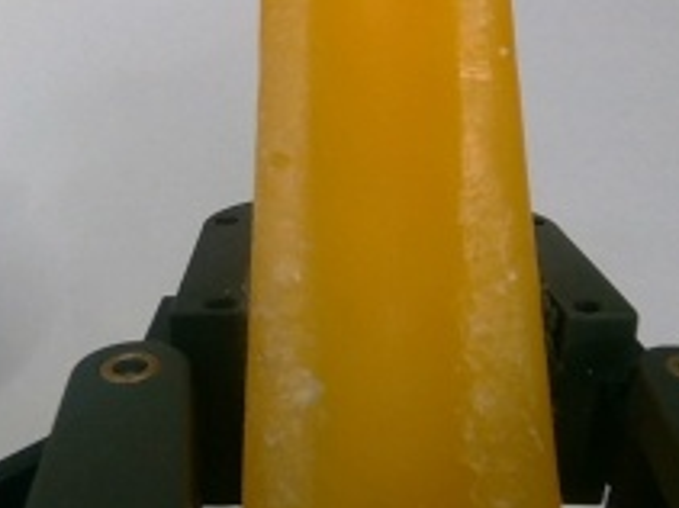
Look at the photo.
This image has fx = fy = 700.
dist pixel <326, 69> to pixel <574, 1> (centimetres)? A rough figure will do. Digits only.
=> 26
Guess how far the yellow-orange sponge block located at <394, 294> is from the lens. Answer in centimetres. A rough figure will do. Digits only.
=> 8
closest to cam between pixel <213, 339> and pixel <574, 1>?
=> pixel <213, 339>
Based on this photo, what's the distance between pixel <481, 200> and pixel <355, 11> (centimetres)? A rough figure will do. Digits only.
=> 3
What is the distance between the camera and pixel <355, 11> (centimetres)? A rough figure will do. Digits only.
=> 9
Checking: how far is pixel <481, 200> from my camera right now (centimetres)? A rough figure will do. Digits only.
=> 8
